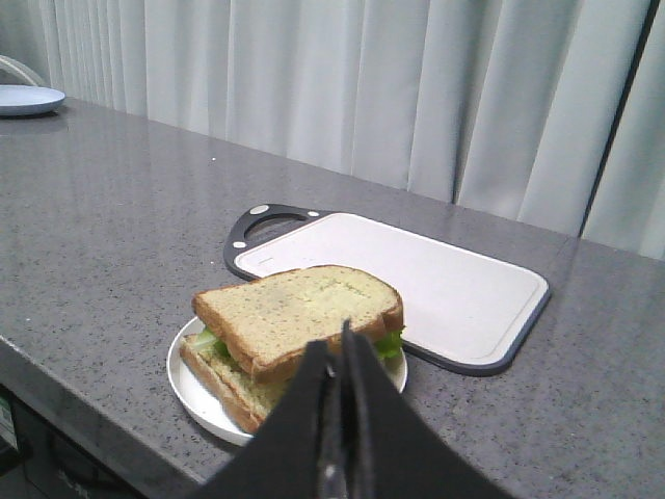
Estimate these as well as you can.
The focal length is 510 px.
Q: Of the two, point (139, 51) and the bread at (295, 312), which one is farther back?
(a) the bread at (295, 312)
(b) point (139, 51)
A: b
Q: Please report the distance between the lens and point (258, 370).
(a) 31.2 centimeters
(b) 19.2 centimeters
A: a
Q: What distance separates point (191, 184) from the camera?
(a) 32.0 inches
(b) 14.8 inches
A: a
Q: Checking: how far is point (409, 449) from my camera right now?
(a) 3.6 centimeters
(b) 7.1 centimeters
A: b
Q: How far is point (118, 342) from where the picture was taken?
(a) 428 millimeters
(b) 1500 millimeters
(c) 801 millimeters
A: a
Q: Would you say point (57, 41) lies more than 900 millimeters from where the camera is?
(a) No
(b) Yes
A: b
